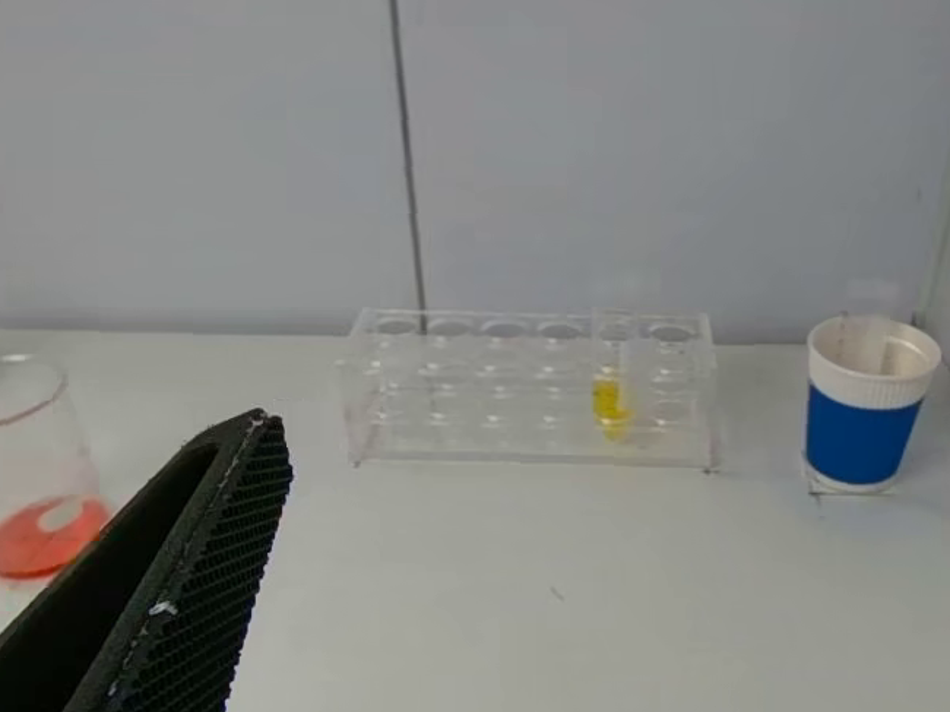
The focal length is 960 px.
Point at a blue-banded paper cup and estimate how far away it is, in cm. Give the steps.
Position in the image: (876, 358)
Endpoints: (870, 492), (875, 316)
Apparent size = √((875 − 870)² + (492 − 316)²) = 176 px
True size ≈ 10.9 cm
Depth = focal length × true size / apparent size = 960 × 10.9 / 176 = 59.5 cm
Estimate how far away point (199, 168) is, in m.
0.708
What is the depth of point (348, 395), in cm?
61.7
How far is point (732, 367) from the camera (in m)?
0.726
